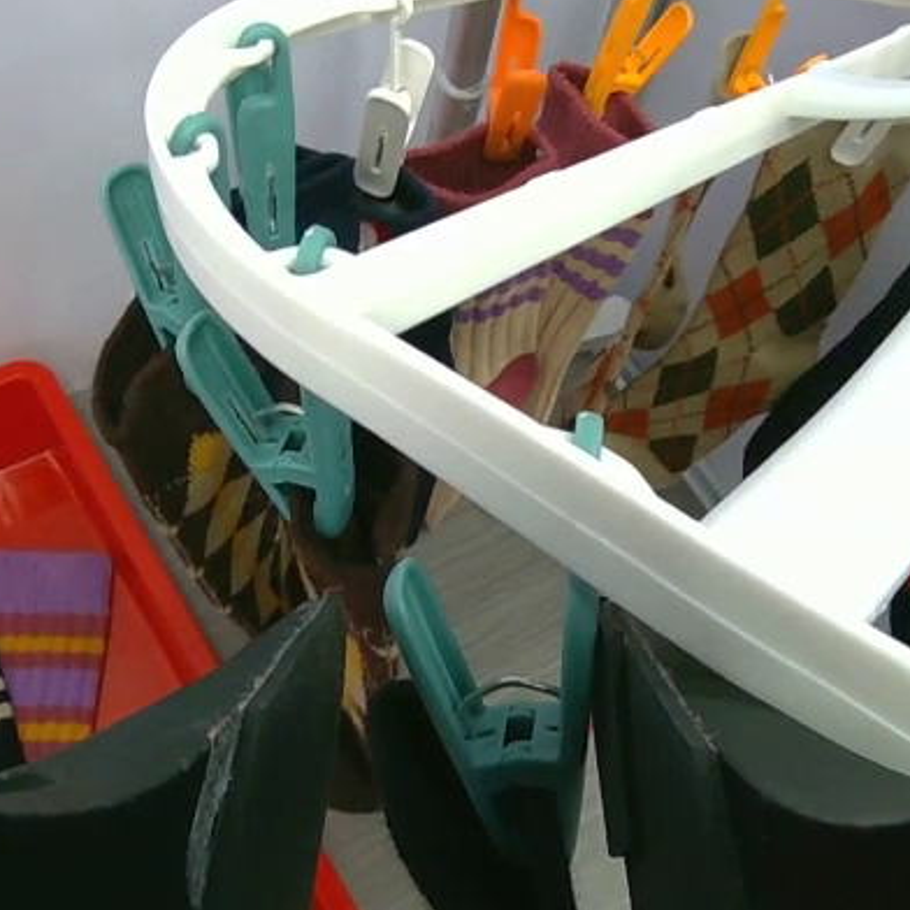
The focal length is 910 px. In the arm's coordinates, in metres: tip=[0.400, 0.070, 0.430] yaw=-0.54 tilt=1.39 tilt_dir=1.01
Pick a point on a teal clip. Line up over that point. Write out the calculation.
Teal clip: at (521, 741)
Where the gripper would land: (469, 628)
Gap right in the image ≈ 0.008 m
Gap up in the image ≈ -0.020 m
Image right, in the arm's axes = (cos(yaw), sin(yaw)) = (cos(-0.54), sin(-0.54)) = (0.858, -0.514)
Image up, in the arm's axes = (-sin(yaw), cos(yaw)) = (0.514, 0.858)
Move = gap right × image right + gap up × image up = 0.008 × (0.858, -0.514) + (-0.020) × (0.514, 0.858) = (-0.003, -0.021) m
New position = tip + move = (0.400, 0.070) + (-0.003, -0.021) = (0.397, 0.049) m
Length of the move = √((-0.003)² + (-0.021)²) = 0.021 m
Already lined up (within 0.02 m)? 0.021 ≥ 0.02, so no
